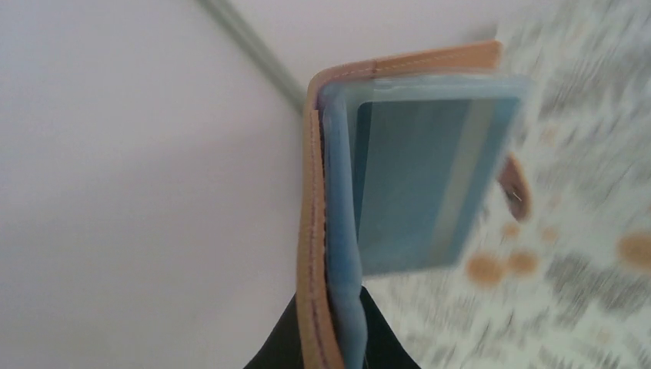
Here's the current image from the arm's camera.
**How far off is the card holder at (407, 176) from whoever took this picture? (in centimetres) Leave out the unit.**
12.5

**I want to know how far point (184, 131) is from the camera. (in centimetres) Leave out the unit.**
37.0

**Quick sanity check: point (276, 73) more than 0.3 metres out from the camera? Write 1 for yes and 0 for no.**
1

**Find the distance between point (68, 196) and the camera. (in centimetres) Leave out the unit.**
24.7

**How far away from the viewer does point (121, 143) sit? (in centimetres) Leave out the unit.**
29.7

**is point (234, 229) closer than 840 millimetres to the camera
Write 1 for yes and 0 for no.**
1

